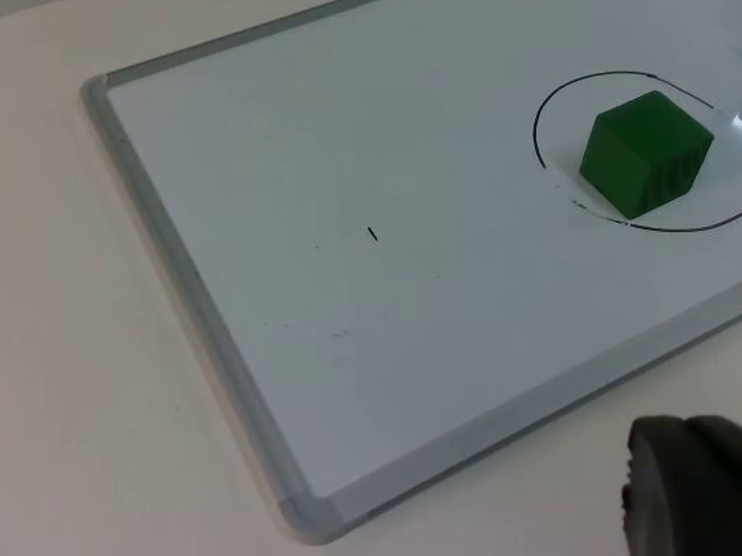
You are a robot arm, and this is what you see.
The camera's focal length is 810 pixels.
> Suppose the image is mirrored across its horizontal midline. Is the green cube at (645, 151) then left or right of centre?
right
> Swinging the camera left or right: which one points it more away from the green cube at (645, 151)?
left
